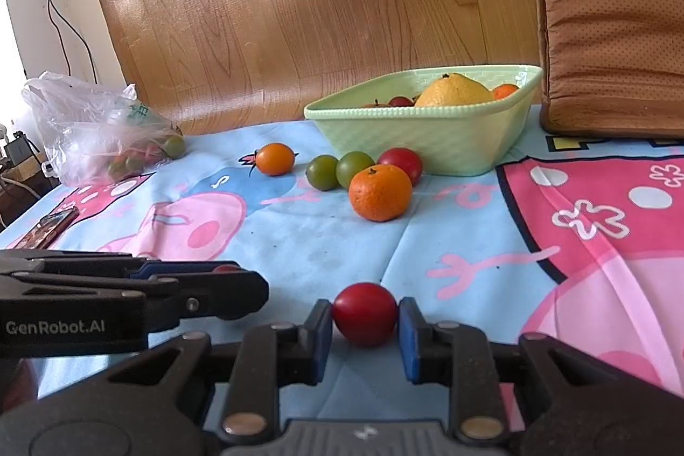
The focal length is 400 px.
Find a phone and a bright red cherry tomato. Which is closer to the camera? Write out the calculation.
Phone: pixel (46, 227), depth ≈ 38.9 cm
Bright red cherry tomato: pixel (364, 315), depth ≈ 13.9 cm
Comparison: 13.9 < 38.9
Closer: bright red cherry tomato
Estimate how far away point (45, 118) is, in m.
0.431
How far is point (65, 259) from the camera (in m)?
0.159
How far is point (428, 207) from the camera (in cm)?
24.9
